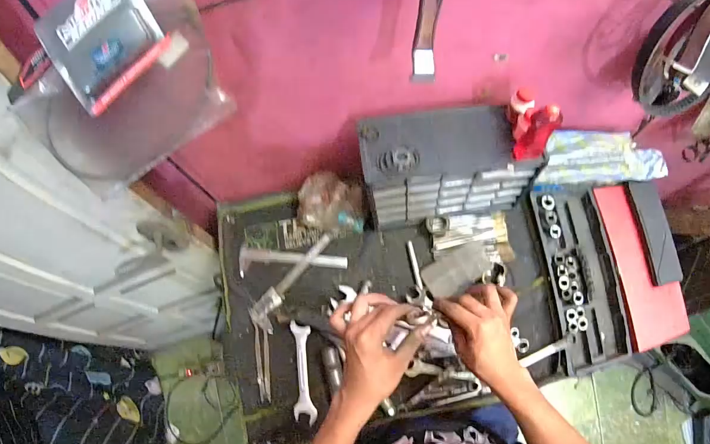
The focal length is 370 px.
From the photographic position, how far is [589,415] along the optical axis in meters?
1.119

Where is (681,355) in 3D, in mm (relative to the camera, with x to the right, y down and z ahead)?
(1373, 543, 1025)

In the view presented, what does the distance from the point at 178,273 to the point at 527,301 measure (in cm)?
81.5

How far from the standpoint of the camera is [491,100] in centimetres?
60.8

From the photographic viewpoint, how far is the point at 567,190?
2.305 ft

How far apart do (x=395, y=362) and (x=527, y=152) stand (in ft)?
1.191

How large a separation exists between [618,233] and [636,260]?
73 mm

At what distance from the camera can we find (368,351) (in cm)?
39.6

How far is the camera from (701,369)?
0.936 meters

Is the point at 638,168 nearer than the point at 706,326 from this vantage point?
Yes

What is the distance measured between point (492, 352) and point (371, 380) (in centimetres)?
16.0

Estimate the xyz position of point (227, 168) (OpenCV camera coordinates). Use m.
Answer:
(-0.251, -0.107, 0.685)

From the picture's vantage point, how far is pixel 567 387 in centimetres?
117.7

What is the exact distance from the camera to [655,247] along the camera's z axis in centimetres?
59.6

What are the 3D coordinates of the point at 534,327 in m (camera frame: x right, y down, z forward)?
(0.344, 0.201, 0.627)

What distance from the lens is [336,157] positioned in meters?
0.672

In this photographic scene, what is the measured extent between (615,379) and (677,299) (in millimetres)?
858

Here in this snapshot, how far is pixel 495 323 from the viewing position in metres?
0.434

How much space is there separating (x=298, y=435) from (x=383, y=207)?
1.485 ft
